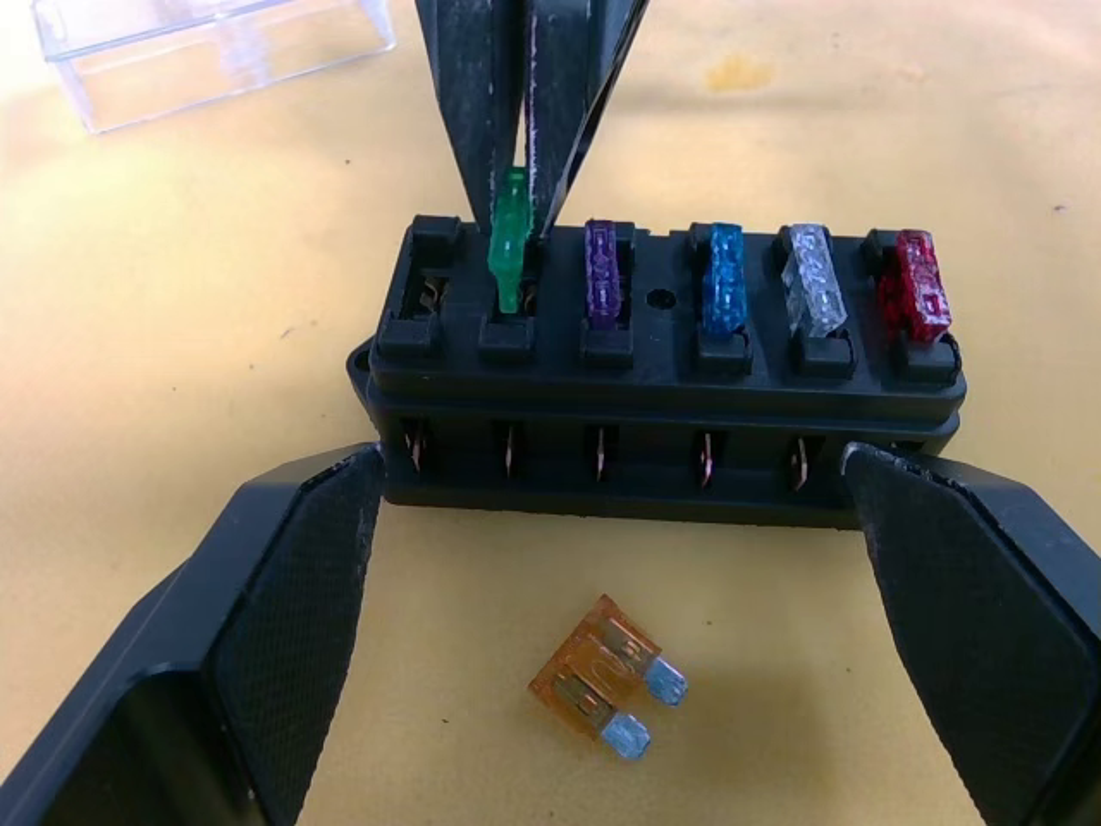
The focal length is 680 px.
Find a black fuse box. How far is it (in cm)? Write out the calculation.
Location: (528, 412)
Endpoints: (350, 359), (963, 383)
Apparent size = sqrt((963 - 350)^2 + (383 - 359)^2) = 613 px
Physical size ≈ 10.5 cm
Depth = focal length * physical size / apparent size = 680 * 10.5 / 613 = 11.6 cm
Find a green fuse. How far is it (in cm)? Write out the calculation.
Location: (513, 207)
Endpoints: (501, 312), (518, 167)
Apparent size = sqrt((518 - 501)^2 + (312 - 167)^2) = 146 px
Physical size ≈ 2.3 cm
Depth = focal length * physical size / apparent size = 680 * 2.3 / 146 = 10.7 cm
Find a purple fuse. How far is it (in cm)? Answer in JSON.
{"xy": [602, 267], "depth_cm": 10.7}
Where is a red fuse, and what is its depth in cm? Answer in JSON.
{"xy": [912, 291], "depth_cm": 10.3}
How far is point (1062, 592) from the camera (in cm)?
6.0
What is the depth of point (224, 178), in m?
0.179
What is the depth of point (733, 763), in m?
0.097
